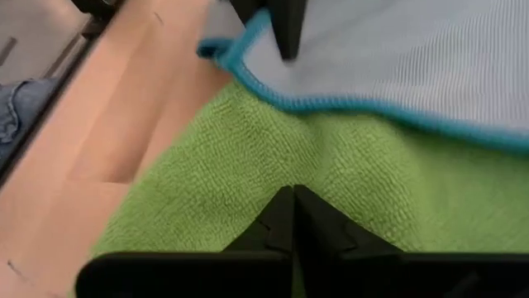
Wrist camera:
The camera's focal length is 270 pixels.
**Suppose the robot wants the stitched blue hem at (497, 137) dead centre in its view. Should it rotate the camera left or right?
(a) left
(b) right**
(b) right

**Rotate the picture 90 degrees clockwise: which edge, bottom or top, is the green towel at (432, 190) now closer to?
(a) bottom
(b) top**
(a) bottom

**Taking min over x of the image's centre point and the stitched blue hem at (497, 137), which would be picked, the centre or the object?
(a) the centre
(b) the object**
(a) the centre

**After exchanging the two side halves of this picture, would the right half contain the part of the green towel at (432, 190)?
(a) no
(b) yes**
(a) no

